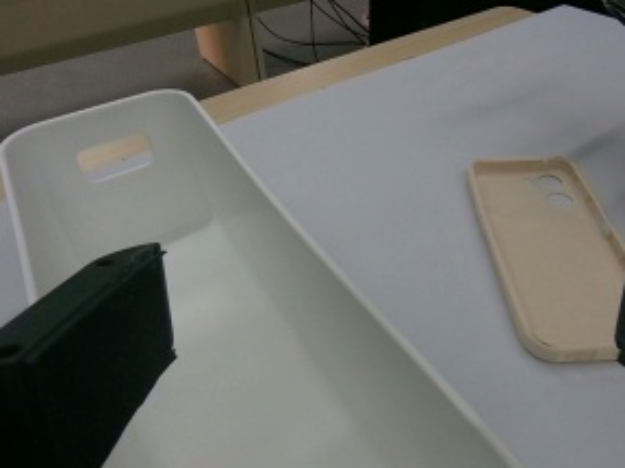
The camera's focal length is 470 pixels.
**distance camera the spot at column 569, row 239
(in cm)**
Roughly 29.0 centimeters from the viewpoint.

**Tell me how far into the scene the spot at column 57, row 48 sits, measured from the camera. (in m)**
1.446 meters, roughly.

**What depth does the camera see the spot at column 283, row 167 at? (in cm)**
Depth: 37.6 centimeters.

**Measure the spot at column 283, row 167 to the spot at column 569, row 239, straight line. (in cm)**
Approximately 21.5 centimeters.

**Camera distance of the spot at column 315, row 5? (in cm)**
It's 199.2 centimeters away.

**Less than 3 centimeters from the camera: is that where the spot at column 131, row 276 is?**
No

